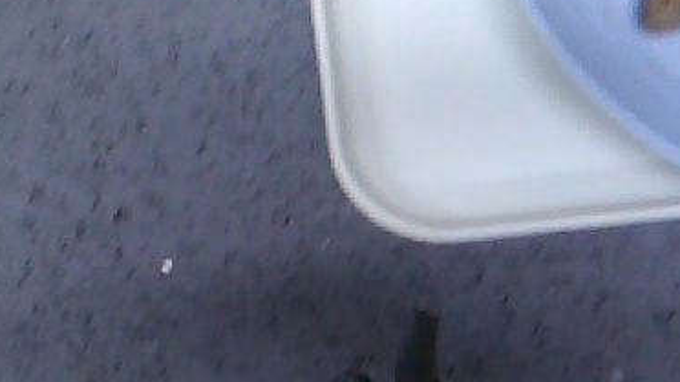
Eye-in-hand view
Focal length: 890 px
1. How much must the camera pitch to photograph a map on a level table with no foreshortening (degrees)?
14 degrees
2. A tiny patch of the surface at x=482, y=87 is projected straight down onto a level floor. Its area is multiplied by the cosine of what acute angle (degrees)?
2 degrees
